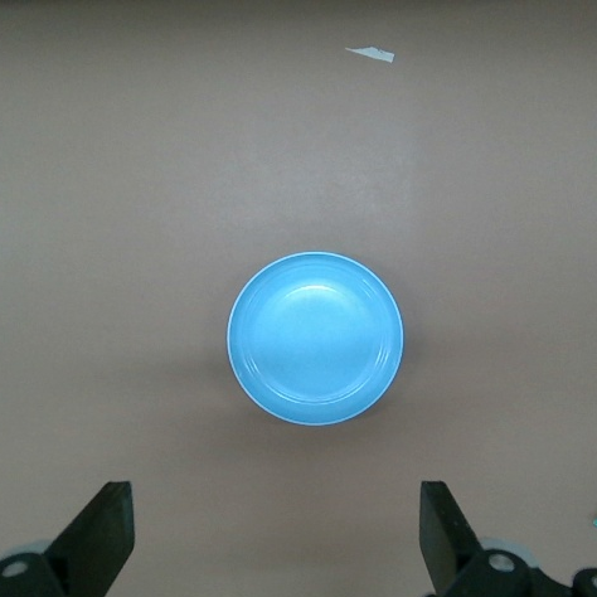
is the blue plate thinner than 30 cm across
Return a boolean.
True
